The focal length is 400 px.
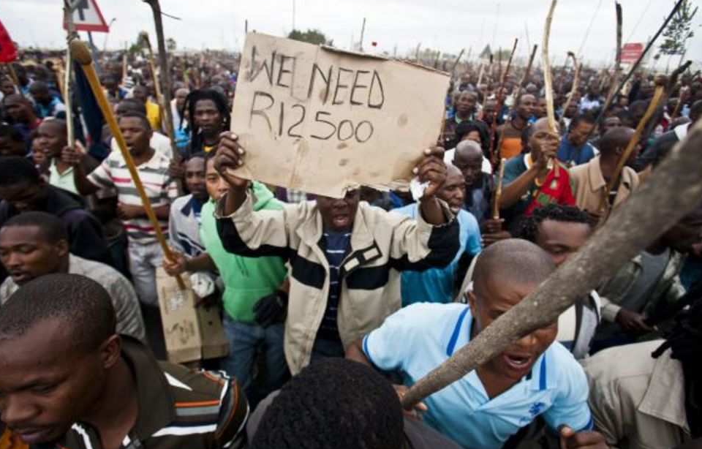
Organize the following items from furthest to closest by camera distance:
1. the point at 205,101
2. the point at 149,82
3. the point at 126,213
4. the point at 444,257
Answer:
the point at 149,82, the point at 205,101, the point at 126,213, the point at 444,257

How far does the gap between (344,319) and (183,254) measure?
1440 mm

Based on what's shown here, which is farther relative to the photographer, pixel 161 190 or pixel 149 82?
pixel 149 82

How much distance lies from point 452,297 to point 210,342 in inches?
66.5

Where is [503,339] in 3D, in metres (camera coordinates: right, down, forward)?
(0.27, 0.20, 0.69)

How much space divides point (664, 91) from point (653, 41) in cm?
54

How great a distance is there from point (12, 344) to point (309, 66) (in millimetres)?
1243

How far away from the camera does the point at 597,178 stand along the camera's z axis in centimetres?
333

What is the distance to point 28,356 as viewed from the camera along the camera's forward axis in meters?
1.07

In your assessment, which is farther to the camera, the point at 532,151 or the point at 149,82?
the point at 149,82

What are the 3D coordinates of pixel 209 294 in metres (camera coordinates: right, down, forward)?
(-0.96, 0.47, 2.72)

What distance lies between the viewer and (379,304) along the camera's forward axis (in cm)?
210

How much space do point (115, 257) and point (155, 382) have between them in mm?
2686

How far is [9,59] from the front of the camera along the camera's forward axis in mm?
3625

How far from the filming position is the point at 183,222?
114 inches

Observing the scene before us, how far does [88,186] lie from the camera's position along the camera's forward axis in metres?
3.55

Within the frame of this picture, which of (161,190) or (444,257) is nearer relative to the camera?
(444,257)

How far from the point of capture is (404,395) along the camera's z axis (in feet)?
3.64

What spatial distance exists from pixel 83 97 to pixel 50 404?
13.8ft

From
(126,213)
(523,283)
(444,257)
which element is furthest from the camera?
(126,213)

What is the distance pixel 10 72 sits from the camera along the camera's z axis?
21.5 feet

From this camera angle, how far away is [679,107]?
8.08 metres

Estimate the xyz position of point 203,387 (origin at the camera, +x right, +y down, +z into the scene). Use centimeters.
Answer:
(-53, 59, 145)
